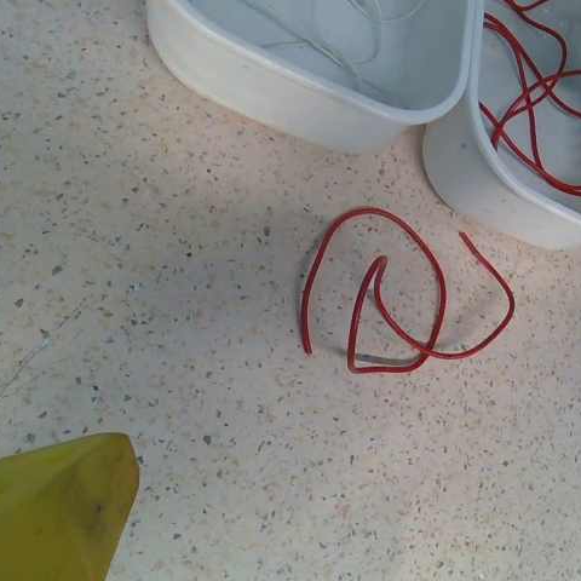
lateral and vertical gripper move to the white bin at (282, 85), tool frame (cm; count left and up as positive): (+3.9, +5.9)
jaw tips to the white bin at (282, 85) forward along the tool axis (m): 0.157
